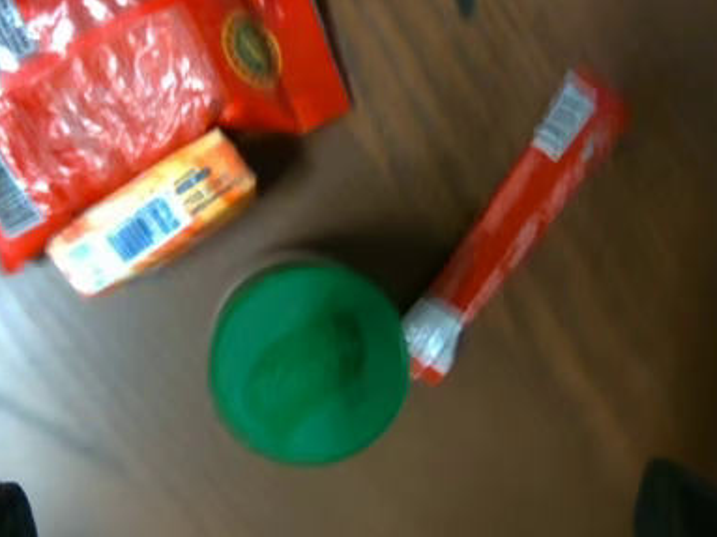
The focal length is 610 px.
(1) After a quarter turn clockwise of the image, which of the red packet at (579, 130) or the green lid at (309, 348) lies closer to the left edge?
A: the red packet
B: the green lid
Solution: B: the green lid
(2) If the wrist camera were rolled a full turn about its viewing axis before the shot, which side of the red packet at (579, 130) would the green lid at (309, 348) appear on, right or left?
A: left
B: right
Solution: A: left
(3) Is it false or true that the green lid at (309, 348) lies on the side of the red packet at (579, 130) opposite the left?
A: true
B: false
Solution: B: false
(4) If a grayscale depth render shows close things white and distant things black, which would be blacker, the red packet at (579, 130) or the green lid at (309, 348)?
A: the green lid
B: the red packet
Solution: B: the red packet
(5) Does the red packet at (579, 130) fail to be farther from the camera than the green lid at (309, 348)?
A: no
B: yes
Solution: A: no
